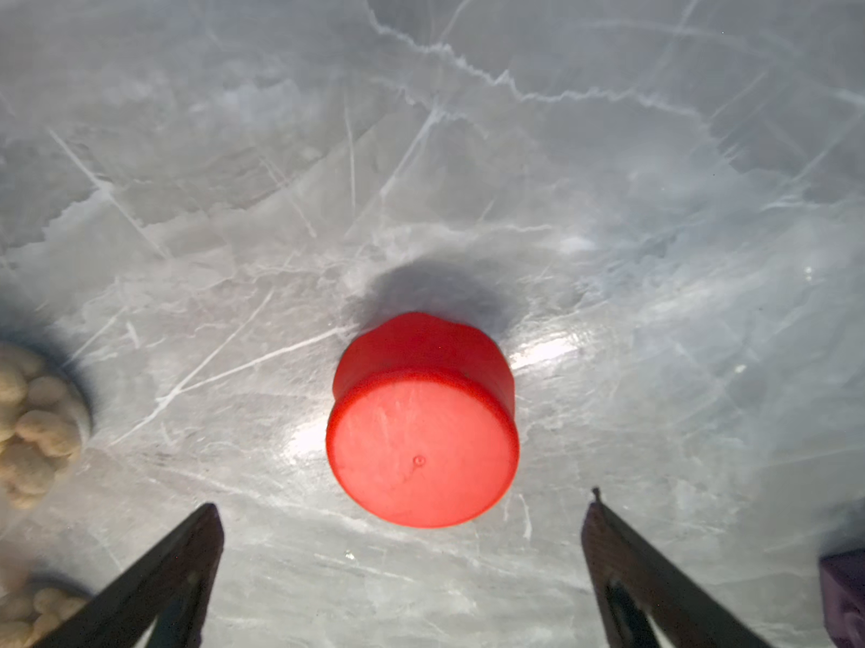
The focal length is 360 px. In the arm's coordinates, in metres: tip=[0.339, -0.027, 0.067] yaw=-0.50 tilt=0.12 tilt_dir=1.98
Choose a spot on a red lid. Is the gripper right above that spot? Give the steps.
Red lid: at (421, 435)
Spot straight below the gripper: (412, 450)
Gap right in the picture ≈ 0.004 m
Gap up in the picture ≈ 0.006 m
Picture right, in the arm's axes = (cos(yaw), sin(yaw)) = (cos(-0.50), sin(-0.50)) = (0.878, -0.479)
Picture up, in the arm's axes = (-sin(yaw), cos(yaw)) = (0.479, 0.878)
Move = gap right × picture right + gap up × picture up = 0.004 × (0.878, -0.479) + 0.006 × (0.479, 0.878) = (0.006, 0.003) m
Goal = tip + move = (0.339, -0.027) + (0.006, 0.003) = (0.345, -0.024) m
Length of the move = √(0.006² + 0.003²) = 0.007 m
Lined up (within 0.02 m)? 0.007 < 0.02, so yes
